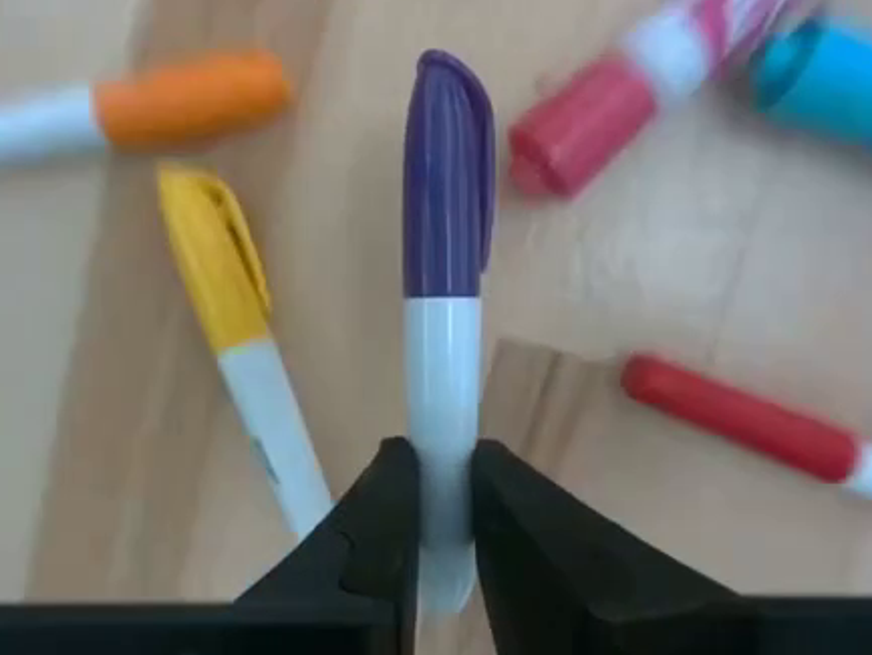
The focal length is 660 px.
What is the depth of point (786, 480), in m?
0.130
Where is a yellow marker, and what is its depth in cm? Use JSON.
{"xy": [210, 238], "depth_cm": 12.6}
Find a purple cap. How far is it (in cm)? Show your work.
Position in the image: (448, 121)
Opposite edges: (449, 55), (449, 295)
Size in pixels = 295 − 55 = 240 px
Physical size ≈ 3.8 cm
Distance = focal length × physical size ÷ size in pixels = 660 × 3.8 ÷ 240 = 10.4 cm
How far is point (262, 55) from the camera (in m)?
0.128
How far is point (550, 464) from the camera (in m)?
0.135
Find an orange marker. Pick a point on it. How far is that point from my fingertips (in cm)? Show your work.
Where the fingertips would meet: at (443, 462), depth ≈ 10.9 cm
Orange marker: at (210, 95), depth ≈ 12.6 cm
Ahead = object depth − fingertip depth = 12.6 − 10.9 = 1.7 cm
Right of the fingertips ≈ -4.4 cm
Down from the fingertips ≈ -6.8 cm
Total distance = √(ahead² + right² + down²) = √(1.7² + (-4.4)² + (-6.8)²) = 8.3 cm
